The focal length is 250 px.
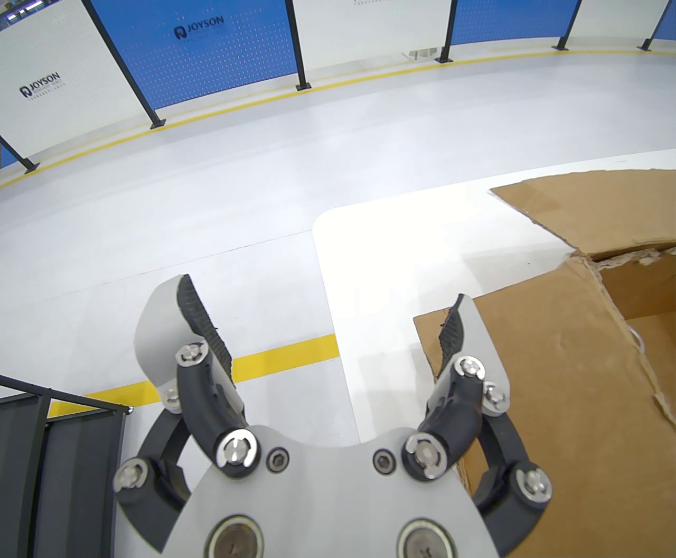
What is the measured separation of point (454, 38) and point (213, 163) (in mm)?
2436

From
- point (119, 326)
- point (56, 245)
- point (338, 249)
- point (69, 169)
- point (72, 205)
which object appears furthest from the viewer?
point (69, 169)

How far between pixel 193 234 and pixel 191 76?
1664 mm

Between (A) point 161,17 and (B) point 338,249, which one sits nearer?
(B) point 338,249

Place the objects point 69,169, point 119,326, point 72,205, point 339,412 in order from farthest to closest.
point 69,169 > point 72,205 > point 119,326 > point 339,412

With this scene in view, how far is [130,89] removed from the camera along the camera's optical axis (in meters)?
2.00

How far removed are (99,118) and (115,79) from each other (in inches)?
16.12

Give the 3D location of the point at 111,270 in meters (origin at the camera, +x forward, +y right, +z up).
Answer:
(1.329, -1.177, 0.065)

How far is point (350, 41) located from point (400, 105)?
80.7 cm

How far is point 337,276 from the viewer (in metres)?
0.36

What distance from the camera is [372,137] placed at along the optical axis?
67.39 inches

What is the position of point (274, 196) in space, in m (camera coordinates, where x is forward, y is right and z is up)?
(1.501, -0.309, 0.513)

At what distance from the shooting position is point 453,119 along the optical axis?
173.2cm

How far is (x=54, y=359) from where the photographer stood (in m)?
1.08

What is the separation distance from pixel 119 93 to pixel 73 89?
1.194ft

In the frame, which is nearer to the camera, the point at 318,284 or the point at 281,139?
the point at 318,284

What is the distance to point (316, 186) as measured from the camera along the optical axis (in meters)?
1.51

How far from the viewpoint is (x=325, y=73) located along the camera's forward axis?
7.257ft

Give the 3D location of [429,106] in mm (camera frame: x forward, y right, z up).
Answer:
(1853, 775, 1330)

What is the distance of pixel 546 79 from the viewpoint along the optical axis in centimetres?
195.5

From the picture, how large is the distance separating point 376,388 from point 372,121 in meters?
2.03

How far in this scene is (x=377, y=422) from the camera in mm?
259

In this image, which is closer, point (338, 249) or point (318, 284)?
point (338, 249)
